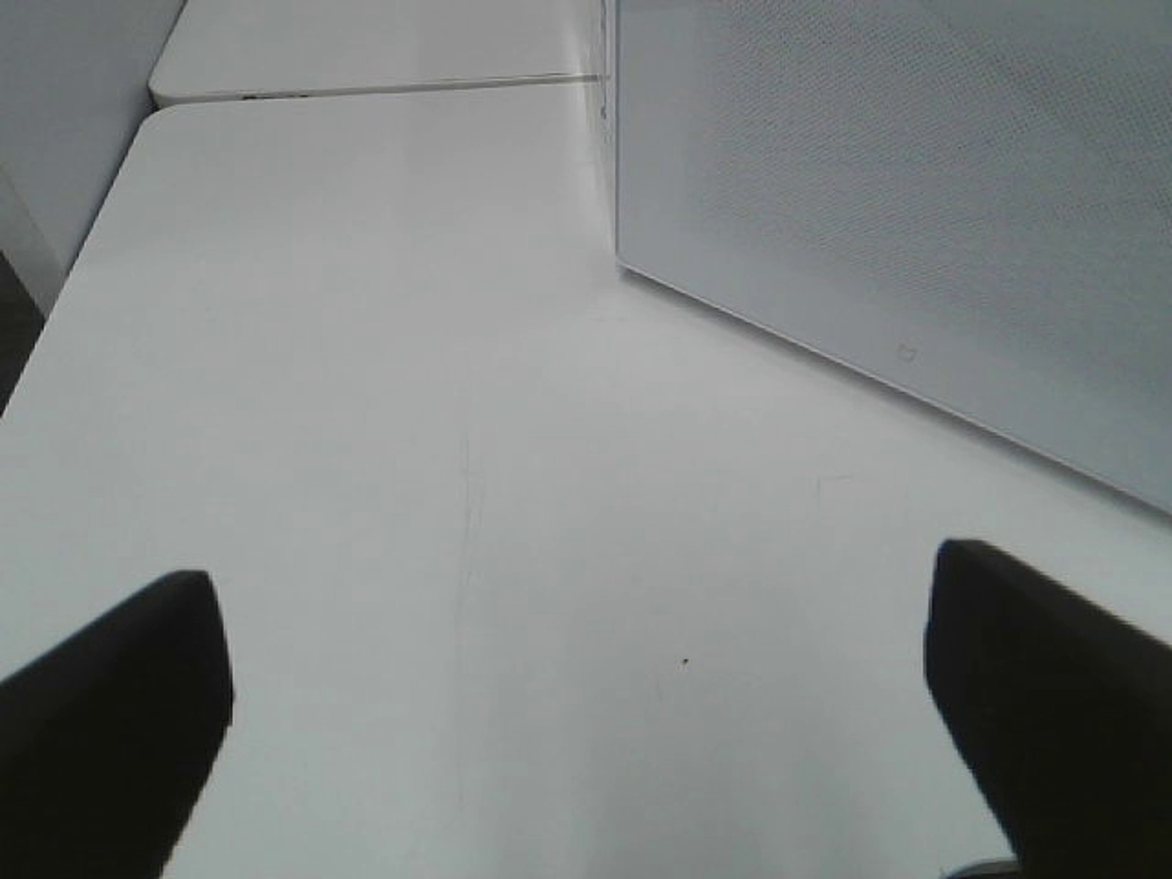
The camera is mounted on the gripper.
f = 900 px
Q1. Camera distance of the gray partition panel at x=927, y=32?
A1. Somewhere near 12.8 in.

